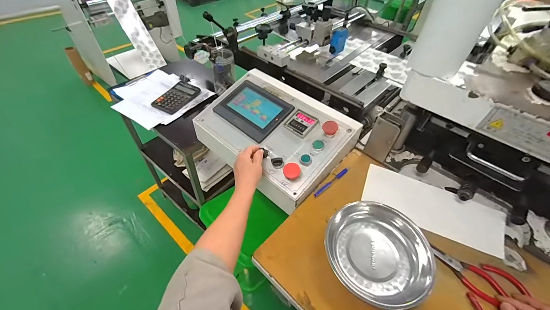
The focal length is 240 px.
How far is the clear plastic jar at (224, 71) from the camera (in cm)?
96.2
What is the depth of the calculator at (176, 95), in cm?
95.7
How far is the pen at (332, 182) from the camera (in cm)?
60.5
